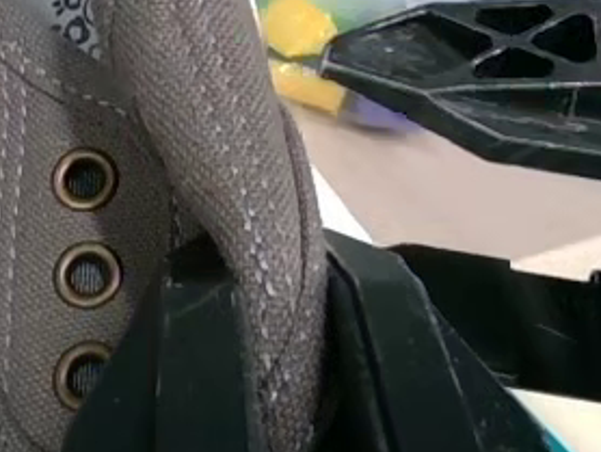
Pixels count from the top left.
By my estimate, the shoe located at (7, 241) is 9.7 centimetres from the camera.
By my estimate, the surface at (70, 349) is 9.3 centimetres from the camera.
The distance from the camera to the surface at (232, 76) is 9.0 centimetres.
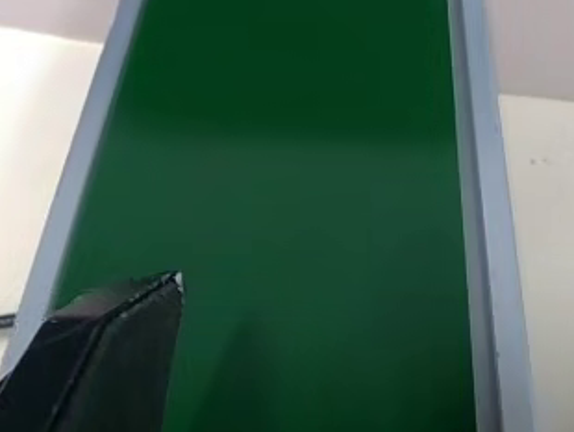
By my estimate, the surface at (432, 169) is 15.0 centimetres from the camera.
By my estimate, the surface at (37, 416) is 6.6 centimetres from the camera.
The distance from the camera to the surface at (510, 418) is 11.4 centimetres.
